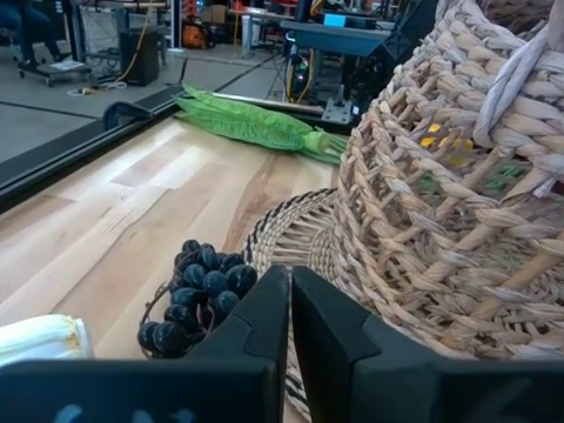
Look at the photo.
point 199,229 depth (from camera) (centimeters): 36.0
point 552,81 behind point 326,374 (depth) (centimeters): 6.8
point 202,100 or point 169,390 in front: point 169,390
measured depth of point 99,384 (centimeters): 3.3
point 455,402 depth (centimeters): 3.7
point 455,402 to point 199,229 straight line (centimeters): 33.7
